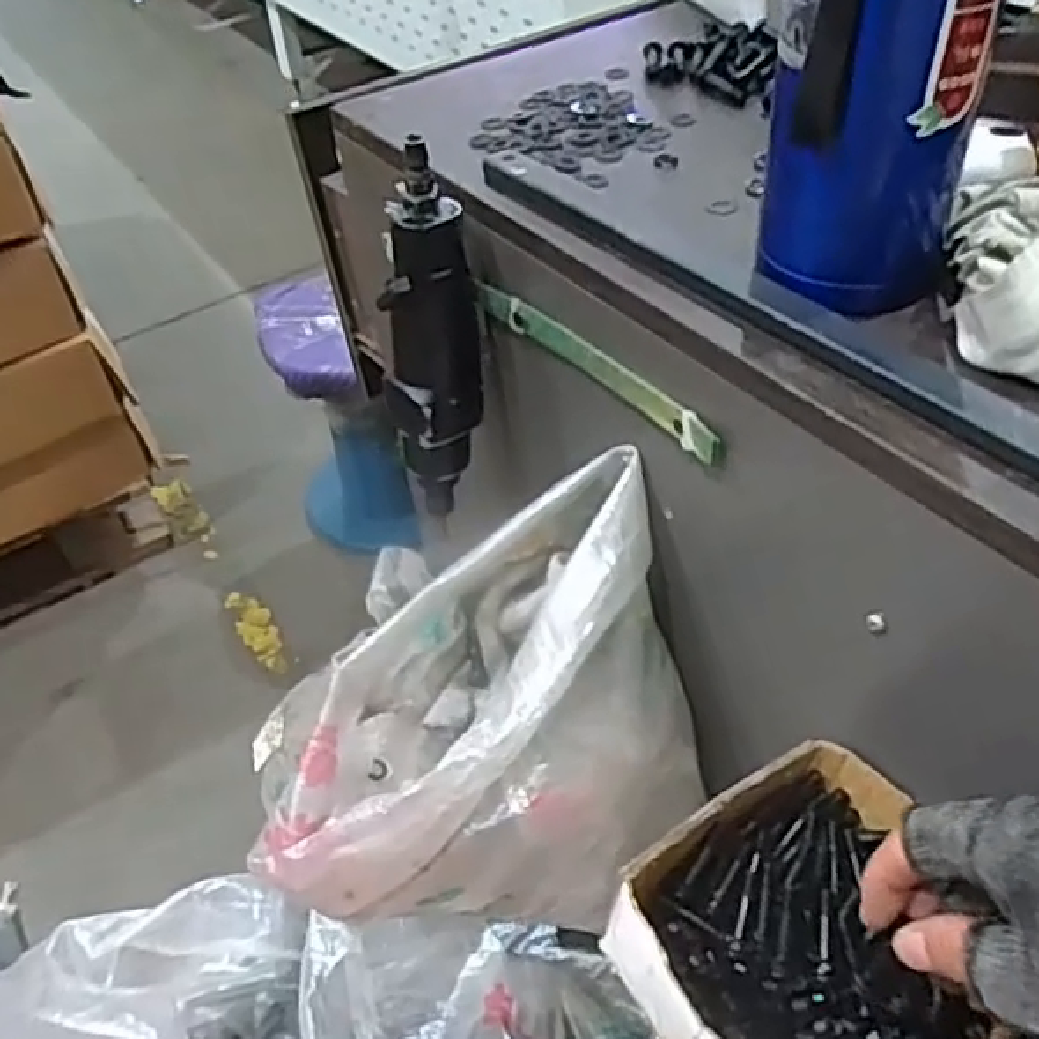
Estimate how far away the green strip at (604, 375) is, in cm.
50.1
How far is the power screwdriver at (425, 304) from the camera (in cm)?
56.8
